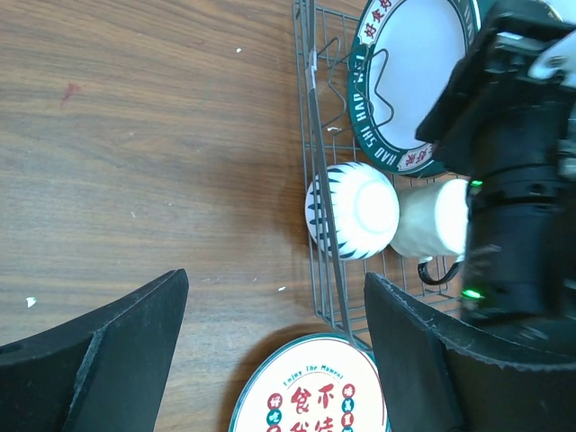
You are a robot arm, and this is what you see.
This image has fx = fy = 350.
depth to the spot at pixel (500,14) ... 15.5 cm
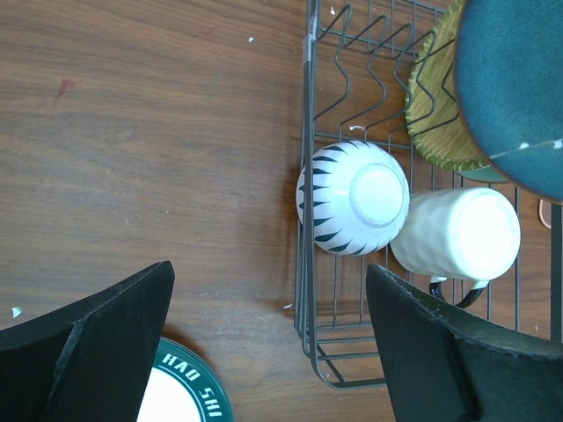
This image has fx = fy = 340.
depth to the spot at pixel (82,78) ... 29.5 cm
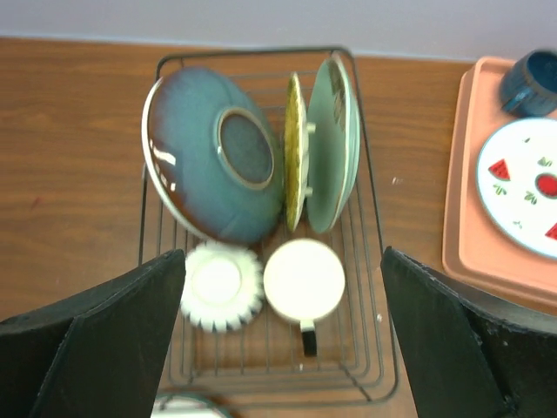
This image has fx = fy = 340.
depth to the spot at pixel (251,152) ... 39.5 cm
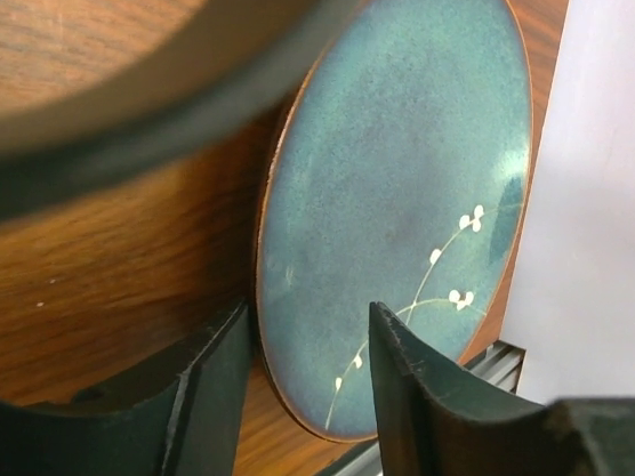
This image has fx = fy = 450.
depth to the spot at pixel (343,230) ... 19.0 cm
